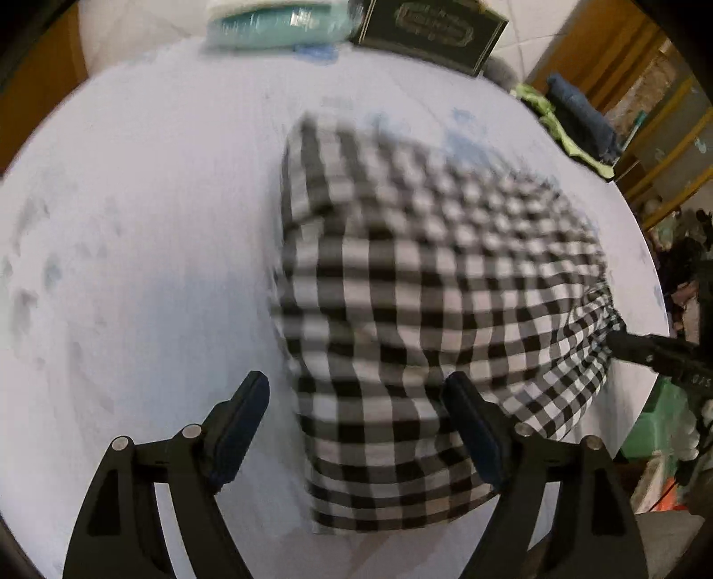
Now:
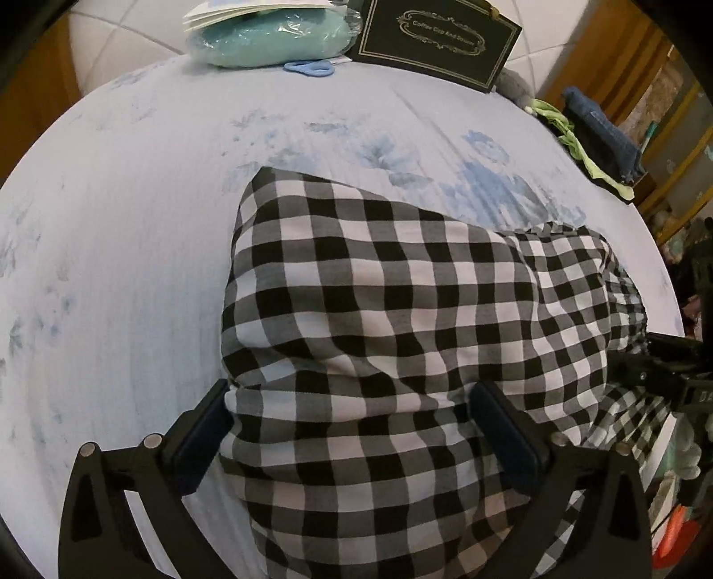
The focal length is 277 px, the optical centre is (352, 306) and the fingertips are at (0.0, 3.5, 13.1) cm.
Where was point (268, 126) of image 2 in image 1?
[283, 99]
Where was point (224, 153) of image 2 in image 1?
[248, 119]
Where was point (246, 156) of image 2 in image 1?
[267, 121]
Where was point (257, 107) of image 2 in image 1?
[272, 83]
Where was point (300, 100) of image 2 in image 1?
[308, 79]
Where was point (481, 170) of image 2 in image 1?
[464, 142]
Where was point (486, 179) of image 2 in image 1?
[468, 149]
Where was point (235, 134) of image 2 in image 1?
[255, 105]
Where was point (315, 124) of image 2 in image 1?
[323, 99]
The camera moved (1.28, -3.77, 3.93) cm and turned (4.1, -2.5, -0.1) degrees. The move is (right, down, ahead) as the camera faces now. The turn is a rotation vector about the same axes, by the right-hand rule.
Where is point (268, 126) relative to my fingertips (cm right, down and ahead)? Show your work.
Match in image 1: (283, 99)
Lens distortion: large, but it mostly cancels out here
Corrected for the turn = (283, 99) rotated by (-4.1, 2.5, 0.1) degrees = (299, 130)
Shift in x = 299 - 268 = 31 px
Pixels from centre = 299 - 352 = -53 px
Depth = (focal length * move right - pixels from centre * move ahead) / shift = (277 * 1.28 - (-53) * 3.93) / 31 = (354.56 - (-208.29)) / 31 = 562.85 / 31 = 18.2 cm
Right of the camera ≈ -6.9 cm
Down from the camera ≈ -14.7 cm
Offset = (right, down, depth) - fingertips = (-6.9, -14.7, 18.2) - (0.0, 3.5, 13.1) = (-6.9, -18.2, 5.1) cm
Would the fingertips close on that exact spot? no
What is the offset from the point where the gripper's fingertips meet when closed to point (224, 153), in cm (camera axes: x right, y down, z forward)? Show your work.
Match in image 1: (248, 119)
Lens distortion: large, but it mostly cancels out here
Corrected for the turn = (248, 119) rotated by (-4.1, 2.5, 0.1) degrees = (266, 149)
Shift in x = 266 - 224 = 42 px
Pixels from centre = 266 - 352 = -86 px
Depth = (focal length * move right - pixels from centre * move ahead) / shift = (277 * 1.28 - (-86) * 3.93) / 42 = (354.56 - (-337.98)) / 42 = 692.54 / 42 = 16.5 cm
Right of the camera ≈ -9.4 cm
Down from the camera ≈ -11.3 cm
Offset = (right, down, depth) - fingertips = (-9.4, -11.3, 16.5) - (0.0, 3.5, 13.1) = (-9.4, -14.8, 3.4) cm
Would the fingertips close on that exact spot? no
